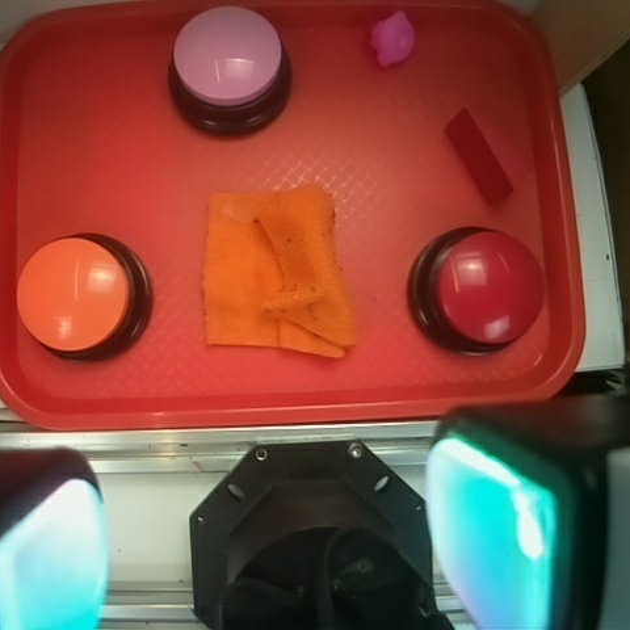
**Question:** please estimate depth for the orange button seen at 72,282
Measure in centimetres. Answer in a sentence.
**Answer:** I'd estimate 26.1 centimeters.

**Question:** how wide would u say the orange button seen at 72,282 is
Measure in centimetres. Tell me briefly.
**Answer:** Maybe 6.8 centimeters.

